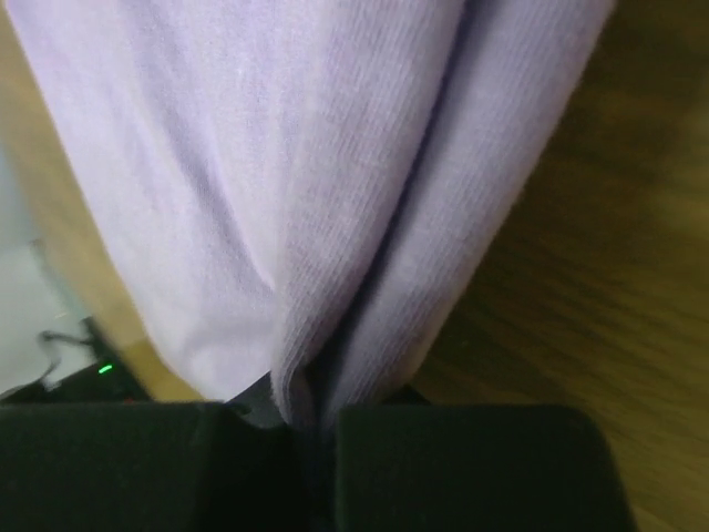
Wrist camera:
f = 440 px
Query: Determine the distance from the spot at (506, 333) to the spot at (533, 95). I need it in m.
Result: Around 0.061 metres, point to point.
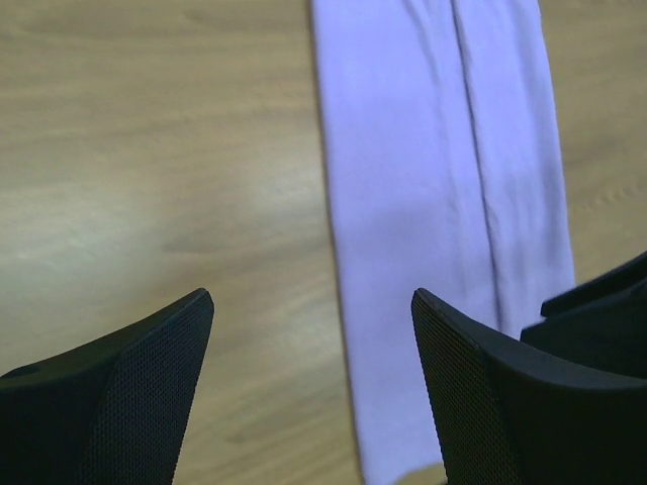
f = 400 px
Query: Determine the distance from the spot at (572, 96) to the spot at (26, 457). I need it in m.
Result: Around 0.496 metres, point to point.
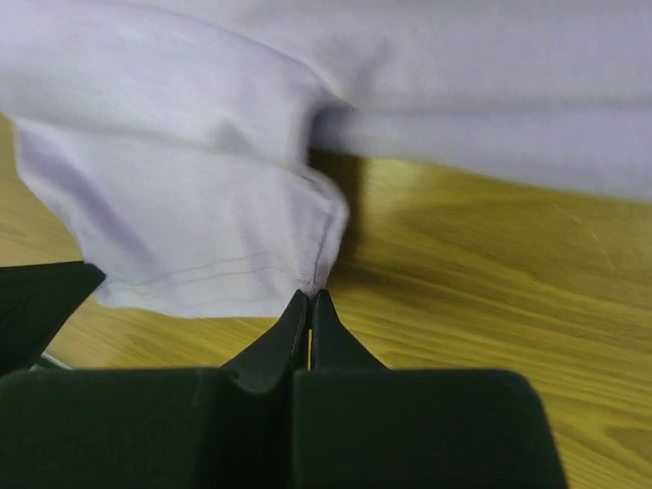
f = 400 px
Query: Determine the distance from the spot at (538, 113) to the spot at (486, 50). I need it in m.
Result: Around 0.019 metres, point to point.
